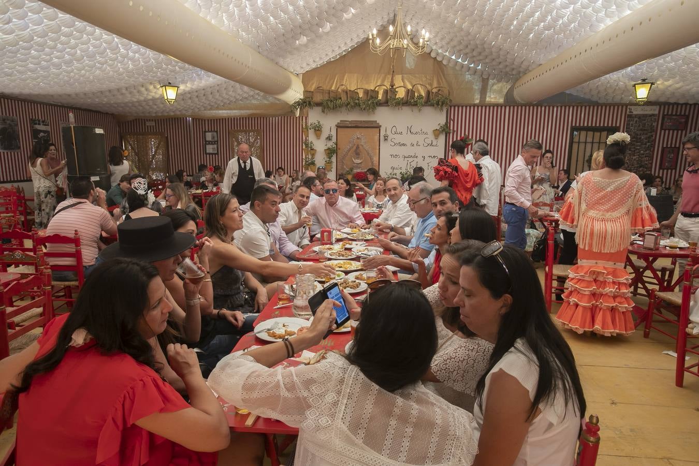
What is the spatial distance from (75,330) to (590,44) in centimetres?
731

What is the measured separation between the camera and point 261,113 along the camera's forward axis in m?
13.1

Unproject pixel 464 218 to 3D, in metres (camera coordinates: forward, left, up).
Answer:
(2.66, -0.69, 0.09)

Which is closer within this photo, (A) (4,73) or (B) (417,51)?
(A) (4,73)

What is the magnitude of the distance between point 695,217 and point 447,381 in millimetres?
5051

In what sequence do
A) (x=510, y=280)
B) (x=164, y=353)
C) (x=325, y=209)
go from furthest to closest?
(x=325, y=209)
(x=164, y=353)
(x=510, y=280)

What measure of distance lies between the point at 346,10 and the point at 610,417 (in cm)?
858

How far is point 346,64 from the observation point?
496 inches

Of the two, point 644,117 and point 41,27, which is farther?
point 644,117

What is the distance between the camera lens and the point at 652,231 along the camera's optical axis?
4.93m

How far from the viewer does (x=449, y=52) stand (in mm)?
11719

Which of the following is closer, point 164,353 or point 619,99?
point 164,353

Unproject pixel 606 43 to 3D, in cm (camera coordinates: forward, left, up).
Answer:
(590, -341, 252)

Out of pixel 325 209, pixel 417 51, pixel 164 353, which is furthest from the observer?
pixel 417 51

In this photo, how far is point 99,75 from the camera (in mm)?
7750

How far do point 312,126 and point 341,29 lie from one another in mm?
2764

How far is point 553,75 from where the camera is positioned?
26.7 feet

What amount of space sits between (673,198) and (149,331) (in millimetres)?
11442

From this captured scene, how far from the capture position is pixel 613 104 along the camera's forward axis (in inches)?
453

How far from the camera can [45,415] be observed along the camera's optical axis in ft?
4.35

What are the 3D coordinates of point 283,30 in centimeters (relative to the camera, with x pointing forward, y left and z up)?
(809, 120, 368)

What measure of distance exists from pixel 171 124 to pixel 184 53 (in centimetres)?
887

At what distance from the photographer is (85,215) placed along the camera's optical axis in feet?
14.7
